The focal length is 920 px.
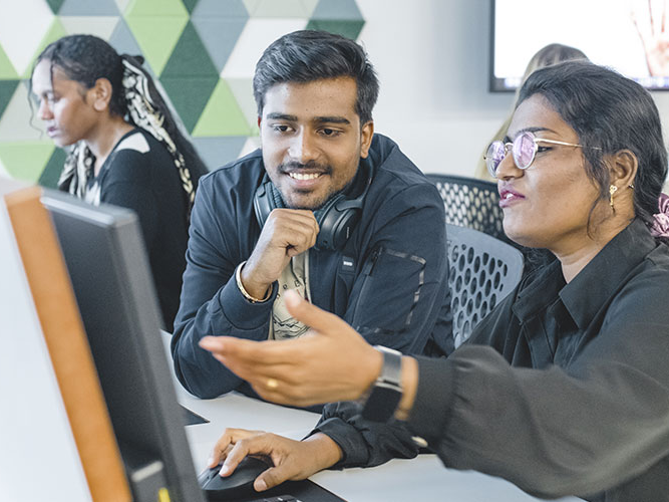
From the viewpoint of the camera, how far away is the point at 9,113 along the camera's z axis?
3.53 meters

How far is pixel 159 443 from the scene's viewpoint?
0.57 meters

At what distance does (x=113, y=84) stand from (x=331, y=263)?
5.13 ft

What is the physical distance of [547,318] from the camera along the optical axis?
1405 mm

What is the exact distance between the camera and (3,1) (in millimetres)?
3482

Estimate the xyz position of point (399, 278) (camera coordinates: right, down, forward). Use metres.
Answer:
(0.12, 0.05, 1.71)

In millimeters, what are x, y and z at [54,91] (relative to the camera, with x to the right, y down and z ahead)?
(-931, -529, 3037)

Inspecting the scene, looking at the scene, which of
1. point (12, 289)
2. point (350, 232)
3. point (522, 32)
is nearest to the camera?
point (12, 289)

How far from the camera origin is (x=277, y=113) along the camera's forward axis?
5.91 feet

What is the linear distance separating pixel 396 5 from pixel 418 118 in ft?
1.67

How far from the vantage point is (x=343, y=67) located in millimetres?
1800

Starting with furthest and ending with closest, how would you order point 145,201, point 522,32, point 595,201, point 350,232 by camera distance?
point 522,32 > point 145,201 > point 350,232 > point 595,201

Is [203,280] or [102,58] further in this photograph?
[102,58]

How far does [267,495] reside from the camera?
1.19m

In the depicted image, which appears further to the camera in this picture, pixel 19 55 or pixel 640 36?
pixel 640 36

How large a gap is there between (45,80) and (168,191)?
0.66m

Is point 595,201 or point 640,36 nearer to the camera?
point 595,201

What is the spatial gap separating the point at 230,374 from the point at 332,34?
2.39 feet

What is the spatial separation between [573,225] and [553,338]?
0.17 metres

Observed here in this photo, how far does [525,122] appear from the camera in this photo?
54.7 inches

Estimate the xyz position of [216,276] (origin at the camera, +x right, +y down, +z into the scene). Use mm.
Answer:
(-238, 52, 1845)

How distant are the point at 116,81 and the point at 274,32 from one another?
1.01 m

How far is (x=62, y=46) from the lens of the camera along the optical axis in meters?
3.07
